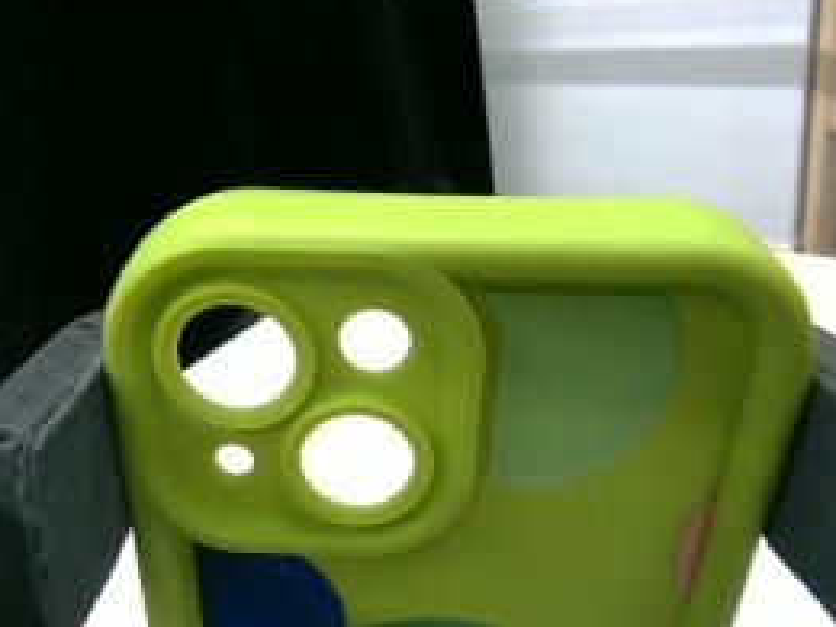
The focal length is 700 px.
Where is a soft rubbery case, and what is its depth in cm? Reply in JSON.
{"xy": [467, 512], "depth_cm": 8.4}
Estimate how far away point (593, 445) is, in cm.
8.1
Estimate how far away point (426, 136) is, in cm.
159.8
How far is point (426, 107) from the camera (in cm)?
157.0
